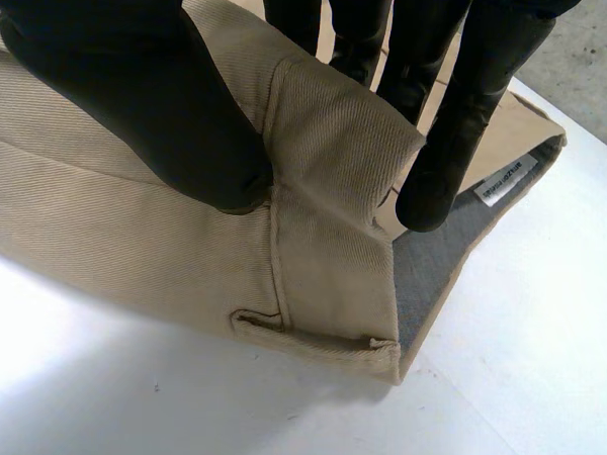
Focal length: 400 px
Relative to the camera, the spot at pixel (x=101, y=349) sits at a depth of 130 mm.
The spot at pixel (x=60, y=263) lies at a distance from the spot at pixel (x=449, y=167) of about 128 mm.
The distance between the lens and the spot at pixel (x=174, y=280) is 135 mm.
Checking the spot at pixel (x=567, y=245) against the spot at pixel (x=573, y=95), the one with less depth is the spot at pixel (x=567, y=245).
